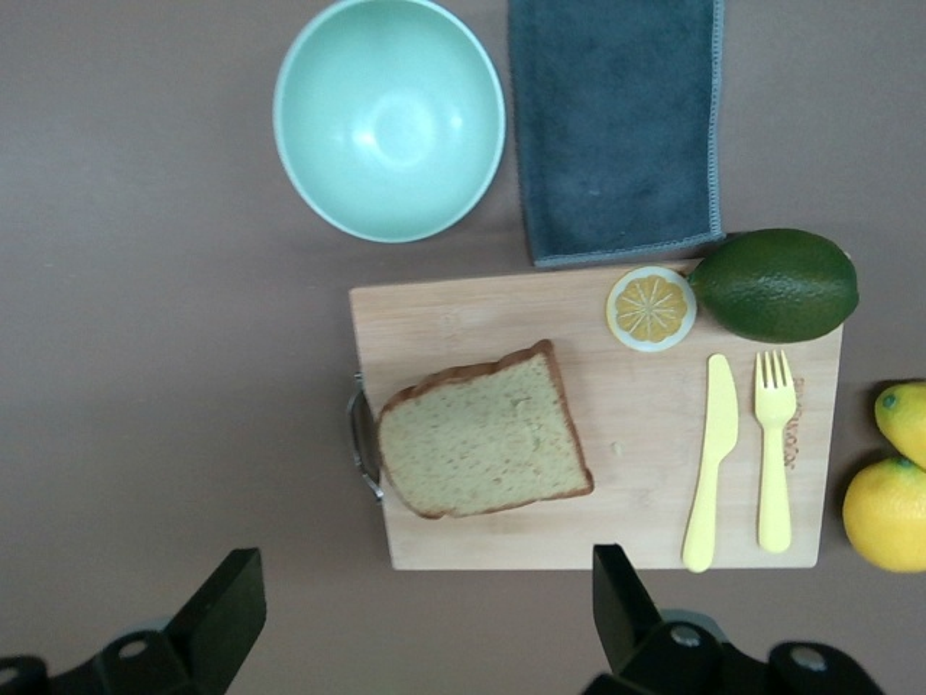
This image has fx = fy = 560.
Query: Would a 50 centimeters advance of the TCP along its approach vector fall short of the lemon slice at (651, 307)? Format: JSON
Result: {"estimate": false}
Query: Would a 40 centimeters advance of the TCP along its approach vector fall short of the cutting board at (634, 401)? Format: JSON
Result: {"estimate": false}
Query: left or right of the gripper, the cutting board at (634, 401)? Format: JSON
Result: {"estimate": "right"}
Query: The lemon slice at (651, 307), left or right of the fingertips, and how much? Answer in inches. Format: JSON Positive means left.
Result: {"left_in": -5.4}
